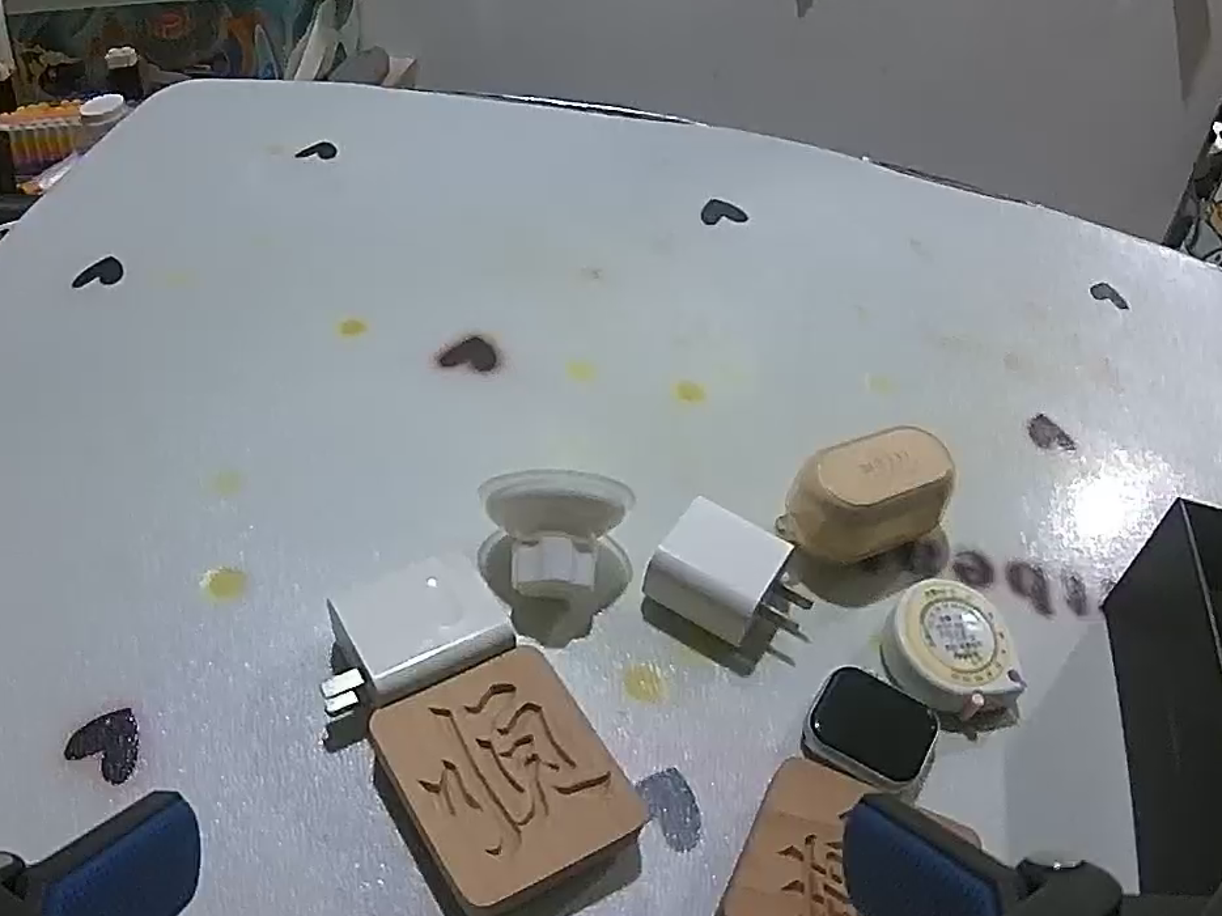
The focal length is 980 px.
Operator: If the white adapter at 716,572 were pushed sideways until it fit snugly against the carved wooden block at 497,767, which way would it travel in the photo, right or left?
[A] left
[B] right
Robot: [A]
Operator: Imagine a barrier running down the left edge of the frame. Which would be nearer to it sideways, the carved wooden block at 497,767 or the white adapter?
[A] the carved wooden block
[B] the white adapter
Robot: [A]
